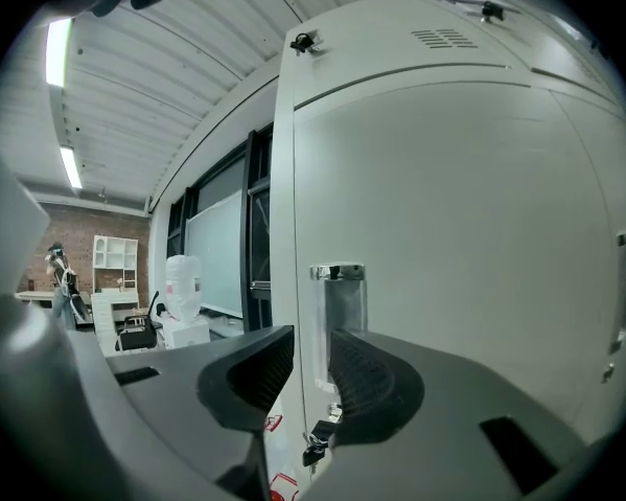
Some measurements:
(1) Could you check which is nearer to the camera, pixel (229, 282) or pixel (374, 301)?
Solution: Pixel (374, 301)
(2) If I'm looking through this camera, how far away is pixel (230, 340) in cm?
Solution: About 7.5 centimeters
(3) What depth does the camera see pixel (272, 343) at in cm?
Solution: About 8.1 centimeters
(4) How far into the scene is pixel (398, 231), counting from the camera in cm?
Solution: About 9.4 centimeters
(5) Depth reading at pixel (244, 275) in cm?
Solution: About 116.9 centimeters
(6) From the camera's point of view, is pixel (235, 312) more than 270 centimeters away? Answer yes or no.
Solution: No
